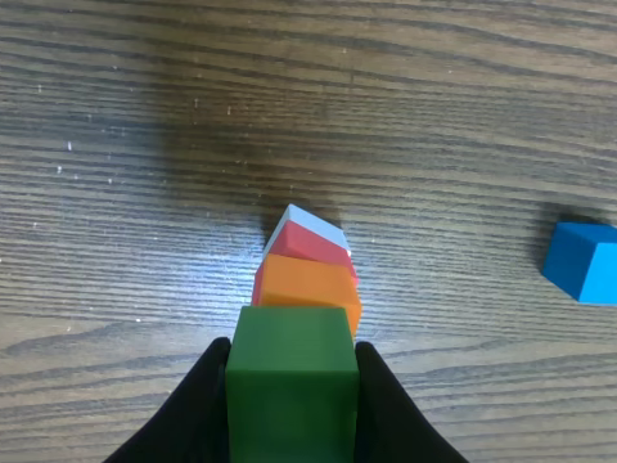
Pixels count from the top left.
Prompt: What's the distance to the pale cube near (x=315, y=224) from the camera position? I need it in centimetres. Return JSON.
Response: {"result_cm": 16.8}

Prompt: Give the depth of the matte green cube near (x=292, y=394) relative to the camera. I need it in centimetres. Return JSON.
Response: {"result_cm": 8.3}

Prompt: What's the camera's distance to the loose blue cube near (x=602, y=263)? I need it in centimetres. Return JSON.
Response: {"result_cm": 16.4}

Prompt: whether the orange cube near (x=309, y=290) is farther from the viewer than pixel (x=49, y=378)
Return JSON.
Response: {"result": false}

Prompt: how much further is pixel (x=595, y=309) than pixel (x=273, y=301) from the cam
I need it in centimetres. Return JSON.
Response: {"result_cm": 9.1}

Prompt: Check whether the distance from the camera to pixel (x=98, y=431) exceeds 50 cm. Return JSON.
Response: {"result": false}

